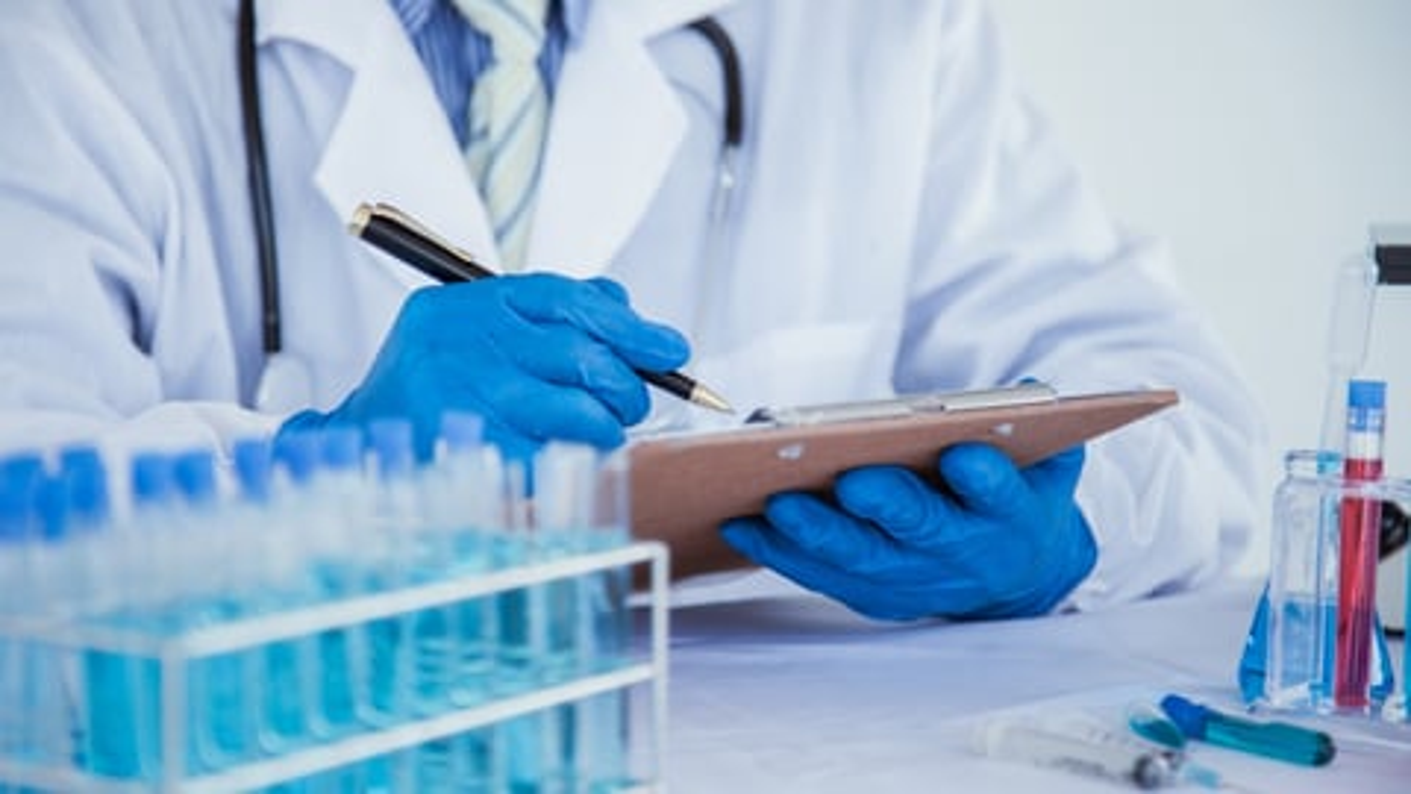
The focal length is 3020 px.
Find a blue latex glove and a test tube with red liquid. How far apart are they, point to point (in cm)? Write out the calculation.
Blue latex glove: at (512, 363), depth ≈ 103.7 cm
Test tube with red liquid: at (1359, 545), depth ≈ 99.9 cm
Difference across the image ≈ 28.9 cm
Depth difference = 103.7 - 99.9 = 3.8 cm
Total distance = sqrt(difference across the image^2 + depth difference^2) = sqrt(28.9^2 + 3.8^2) = 29.1 cm
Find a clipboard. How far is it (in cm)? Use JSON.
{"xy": [848, 442], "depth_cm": 96.2}
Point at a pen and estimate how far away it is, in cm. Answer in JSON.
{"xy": [468, 269], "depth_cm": 108.3}
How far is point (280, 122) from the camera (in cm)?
125.3
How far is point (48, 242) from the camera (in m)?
1.154
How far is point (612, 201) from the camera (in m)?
1.275
